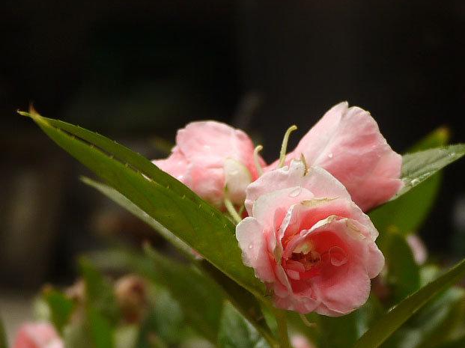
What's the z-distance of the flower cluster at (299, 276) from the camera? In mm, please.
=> The flower cluster at (299, 276) sits about 329 millimetres away.
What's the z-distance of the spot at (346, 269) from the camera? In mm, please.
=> The spot at (346, 269) sits about 330 millimetres away.
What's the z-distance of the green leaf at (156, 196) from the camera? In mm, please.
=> The green leaf at (156, 196) sits about 331 millimetres away.
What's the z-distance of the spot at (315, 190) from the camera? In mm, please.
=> The spot at (315, 190) sits about 325 millimetres away.
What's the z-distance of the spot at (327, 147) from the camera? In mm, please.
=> The spot at (327, 147) sits about 346 millimetres away.
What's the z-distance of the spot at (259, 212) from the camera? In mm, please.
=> The spot at (259, 212) sits about 321 millimetres away.
